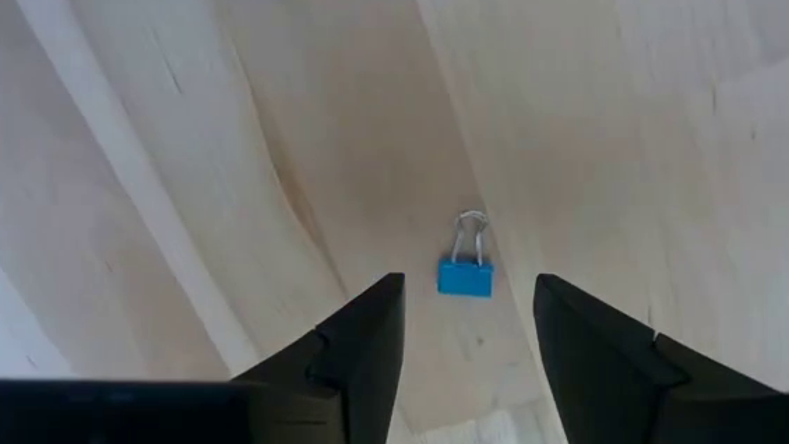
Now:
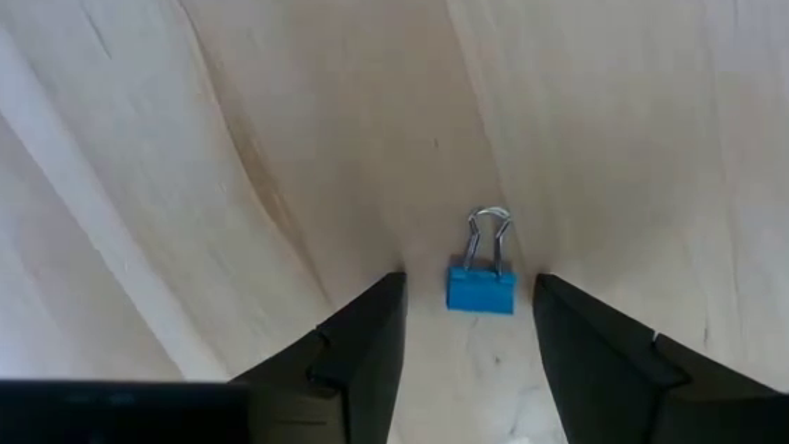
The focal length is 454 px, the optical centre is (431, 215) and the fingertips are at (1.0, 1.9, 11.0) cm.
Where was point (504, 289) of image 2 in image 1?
[483, 276]
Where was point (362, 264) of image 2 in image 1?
[371, 257]
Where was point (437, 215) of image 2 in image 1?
[430, 218]
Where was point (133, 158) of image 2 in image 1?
[197, 176]
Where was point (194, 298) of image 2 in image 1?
[236, 290]
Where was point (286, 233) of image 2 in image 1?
[310, 233]
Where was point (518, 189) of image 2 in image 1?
[493, 195]
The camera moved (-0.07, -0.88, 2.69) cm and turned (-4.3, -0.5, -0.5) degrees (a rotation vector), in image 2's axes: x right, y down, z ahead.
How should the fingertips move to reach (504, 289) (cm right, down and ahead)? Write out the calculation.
In image 1: (483, 276)
Lens distortion: small
Corrected for the turn = (483, 276) rotated by (4.3, 0.5, 0.5) degrees = (486, 242)
Shift in y = 242 - 289 = -47 px
Pixels from centre = 242 - 215 = 27 px
Depth = (focal length × move down - pixels from centre × move ahead) / shift = (454 × (-0.88) - 27 × 2.69) / (-47) = (-399.52 - 72.63) / (-47) = -472.15 / (-47) = 10.0 cm
Right of the camera = (x - centre x) × depth / focal length = (504 - 431) × 10.0 / 454 = 1.6 cm
Down from the camera = (y - centre y) × depth / focal length = (289 - 215) × 10.0 / 454 = 1.6 cm
From the fingertips = (right, down, depth) - fingertips = (1.6, 1.6, 10.0) - (1.0, 1.9, 11.0) = (0.6, -0.3, -1.0) cm
Would closing now pinch that exact spot? yes
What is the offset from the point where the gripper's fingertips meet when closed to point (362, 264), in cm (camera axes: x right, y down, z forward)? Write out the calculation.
In image 1: (371, 257)
Lens distortion: small
Corrected for the turn = (371, 257) rotated by (4.3, 0.5, 0.5) degrees = (375, 222)
Shift in y = 222 - 264 = -42 px
Pixels from centre = 222 - 215 = 7 px
Depth = (focal length × move down - pixels from centre × move ahead) / shift = (454 × (-0.88) - 7 × 2.69) / (-42) = (-399.52 - 18.83) / (-42) = -418.35 / (-42) = 10.0 cm
Right of the camera = (x - centre x) × depth / focal length = (362 - 431) × 10.0 / 454 = -1.5 cm
Down from the camera = (y - centre y) × depth / focal length = (264 - 215) × 10.0 / 454 = 1.1 cm
From the fingertips = (right, down, depth) - fingertips = (-1.5, 1.1, 10.0) - (1.0, 1.9, 11.0) = (-2.5, -0.8, -1.0) cm
Would closing now pinch that exact spot? maybe
